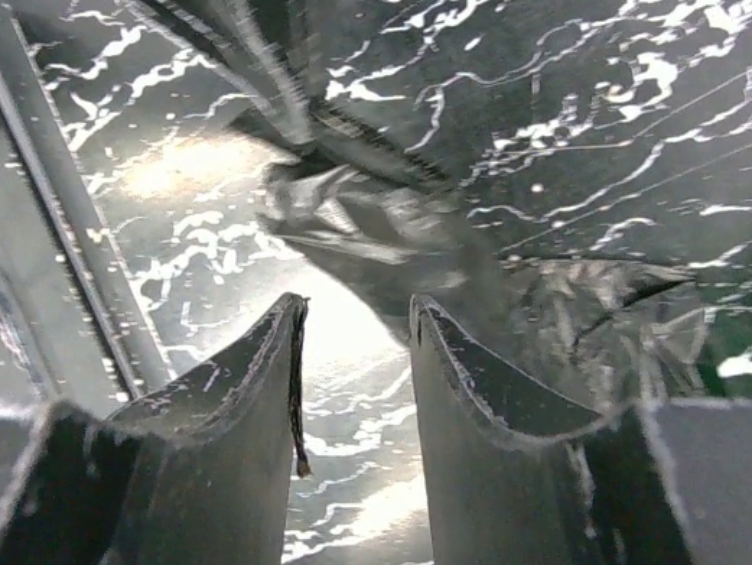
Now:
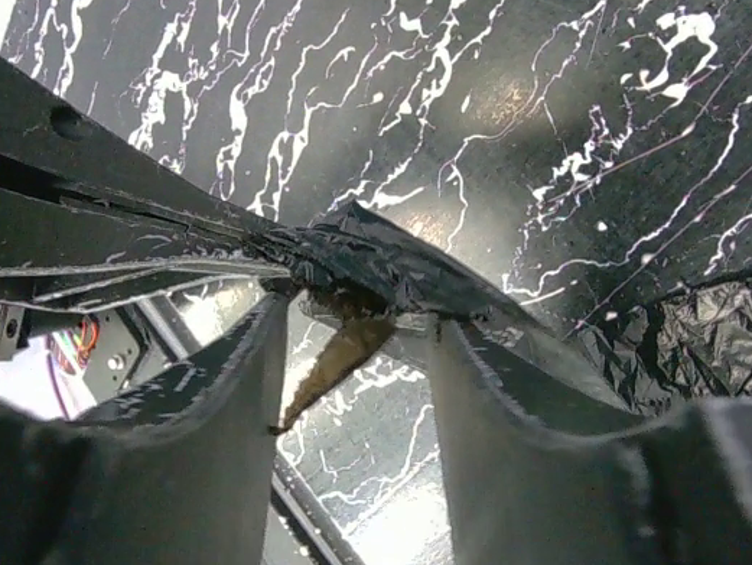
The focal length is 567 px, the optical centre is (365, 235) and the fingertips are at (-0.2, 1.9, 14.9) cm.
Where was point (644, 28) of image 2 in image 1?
[629, 55]
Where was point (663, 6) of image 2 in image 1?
[647, 46]
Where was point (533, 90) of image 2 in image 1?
[531, 60]
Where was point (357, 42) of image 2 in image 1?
out of view
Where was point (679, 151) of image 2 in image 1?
[613, 155]
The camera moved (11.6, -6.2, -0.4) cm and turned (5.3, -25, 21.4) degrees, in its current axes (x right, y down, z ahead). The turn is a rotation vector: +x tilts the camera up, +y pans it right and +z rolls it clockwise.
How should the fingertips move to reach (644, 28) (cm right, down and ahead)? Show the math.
Same point in image 1: (629, 55)
Lens distortion: small
Without the rotation = (629, 55) rotated by (-5.3, 25, -21.4) degrees = (889, -103)
Shift in x = 889 − 644 = 245 px
Pixels from centre = 889 − 365 = 524 px
Depth = (focal length × move right − pixels from centre × move ahead) / shift = (567 × 11.6 − 524 × (-0.4)) / 245 = (6577.2 − (-209.6)) / 245 = 6786.8 / 245 = 27.7 cm
Right of the camera ≈ 13.8 cm
Down from the camera ≈ -10.3 cm
From the fingertips = (right, down, depth) − fingertips = (13.8, -10.3, 27.7) − (-0.2, 1.9, 14.9) = (14.0, -12.2, 12.8) cm
Between the fingers? no
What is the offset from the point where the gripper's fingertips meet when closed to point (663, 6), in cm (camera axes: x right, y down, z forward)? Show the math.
Same point in image 1: (647, 46)
Lens distortion: small
Without the rotation = (647, 46) rotated by (-5.3, 25, -21.4) degrees = (912, -127)
Shift in x = 912 − 663 = 249 px
Pixels from centre = 912 − 365 = 547 px
Depth = (focal length × move right − pixels from centre × move ahead) / shift = (567 × 11.6 − 547 × (-0.4)) / 249 = (6577.2 − (-218.8)) / 249 = 6796 / 249 = 27.3 cm
Right of the camera ≈ 14.5 cm
Down from the camera ≈ -11.2 cm
From the fingertips = (right, down, depth) − fingertips = (14.5, -11.2, 27.3) − (-0.2, 1.9, 14.9) = (14.7, -13.1, 12.4) cm
Between the fingers? no
